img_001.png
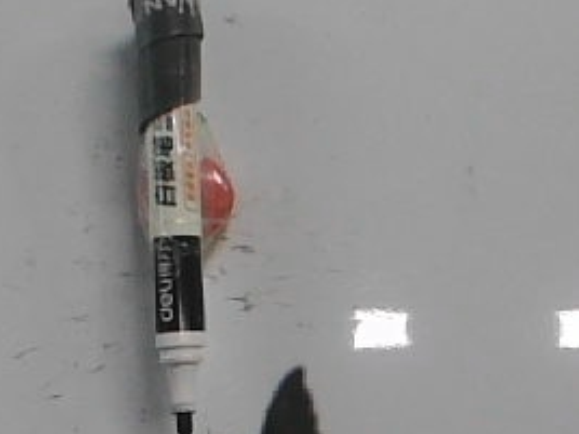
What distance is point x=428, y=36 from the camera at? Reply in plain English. In this image, the depth of point x=428, y=36 is roughly 0.345 m.
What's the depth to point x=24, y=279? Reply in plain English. Point x=24, y=279 lies at roughly 0.330 m from the camera.
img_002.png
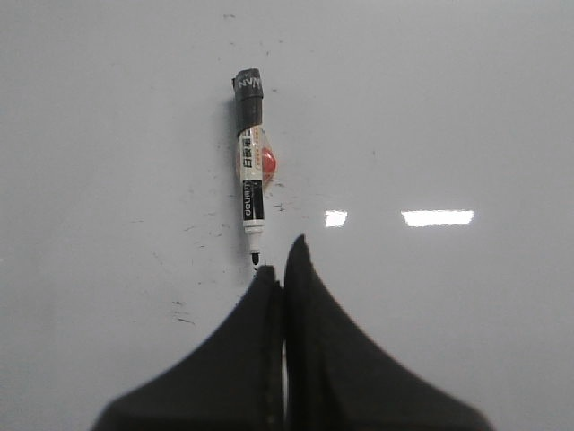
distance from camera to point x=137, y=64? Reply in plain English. Point x=137, y=64 appears at a camera distance of 0.347 m.
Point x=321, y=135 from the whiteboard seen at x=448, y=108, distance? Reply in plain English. Straight-line distance, point x=321, y=135 to the whiteboard seen at x=448, y=108: 0.100 m.
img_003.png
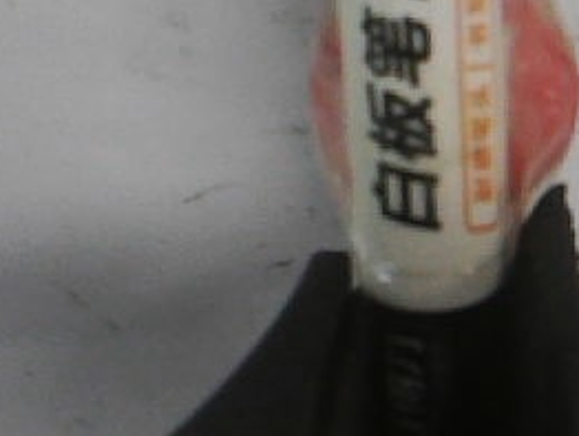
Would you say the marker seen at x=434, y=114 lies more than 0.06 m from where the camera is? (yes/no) yes
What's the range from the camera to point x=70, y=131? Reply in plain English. The camera's distance to point x=70, y=131 comes out to 0.166 m.
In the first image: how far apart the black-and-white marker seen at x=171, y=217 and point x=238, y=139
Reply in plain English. A string stretched from the black-and-white marker seen at x=171, y=217 to point x=238, y=139 would measure 0.044 m.
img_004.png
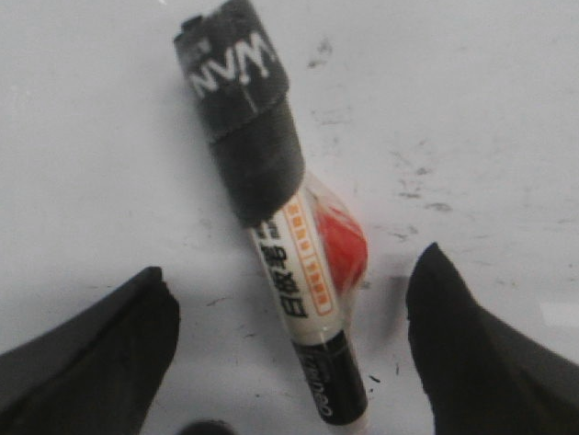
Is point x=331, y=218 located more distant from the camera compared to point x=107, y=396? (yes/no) yes
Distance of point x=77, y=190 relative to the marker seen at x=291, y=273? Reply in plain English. The 3D distance between the marker seen at x=291, y=273 and point x=77, y=190 comes to 0.074 m.
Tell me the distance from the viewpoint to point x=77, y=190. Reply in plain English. From the lens, point x=77, y=190 is about 0.137 m away.
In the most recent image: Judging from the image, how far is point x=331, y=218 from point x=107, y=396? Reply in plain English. The vector from point x=331, y=218 to point x=107, y=396 has a length of 0.062 m.
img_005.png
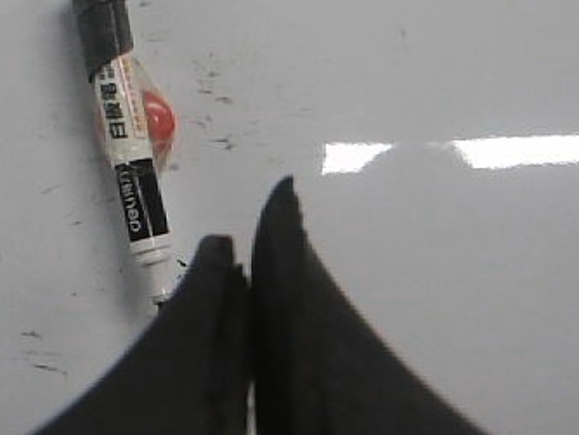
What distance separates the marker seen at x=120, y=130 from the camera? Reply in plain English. By my estimate, the marker seen at x=120, y=130 is 0.304 m from the camera.
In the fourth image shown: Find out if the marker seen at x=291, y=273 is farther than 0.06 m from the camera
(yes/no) yes
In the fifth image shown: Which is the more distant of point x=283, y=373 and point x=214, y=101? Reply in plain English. Of point x=283, y=373 and point x=214, y=101, the camera is farther from point x=214, y=101.
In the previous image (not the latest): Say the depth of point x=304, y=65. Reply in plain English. From where the picture was taken, point x=304, y=65 is about 0.111 m away.
